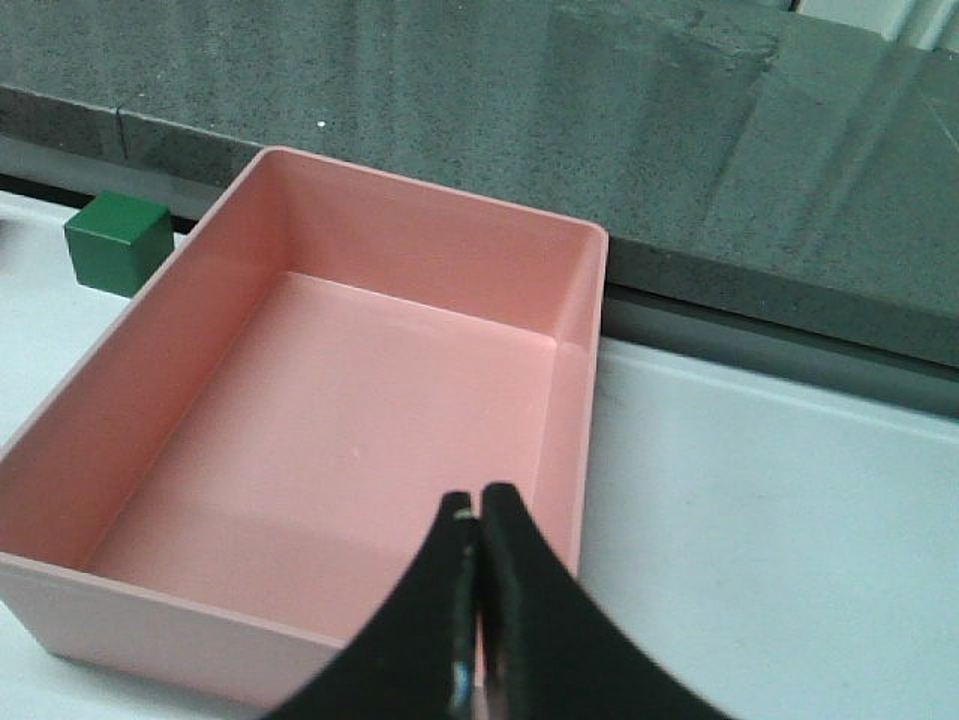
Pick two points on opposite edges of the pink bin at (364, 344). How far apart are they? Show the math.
Actual span ≈ 23.9 cm
Edges: (68, 376), (580, 502)
Span in pixels = √((580 - 68)² + (502 - 376)²) = 527 px
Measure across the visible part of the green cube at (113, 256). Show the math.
Actual span ≈ 6.8 cm
Edges: (104, 290), (130, 196)
Span in pixels = √((130 - 104)² + (290 - 196)²) = 98 px
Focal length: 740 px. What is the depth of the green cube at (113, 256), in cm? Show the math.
Depth = focal length × actual span / span in pixels = 740 × 6.8 / 98 = 51.3 cm
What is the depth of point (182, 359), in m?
0.428
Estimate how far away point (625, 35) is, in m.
0.798
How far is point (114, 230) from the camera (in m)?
0.497
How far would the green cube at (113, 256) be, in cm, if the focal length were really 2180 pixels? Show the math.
Depth = focal length × actual span / span in pixels = 2180 × 6.8 / 98 = 151.3 cm
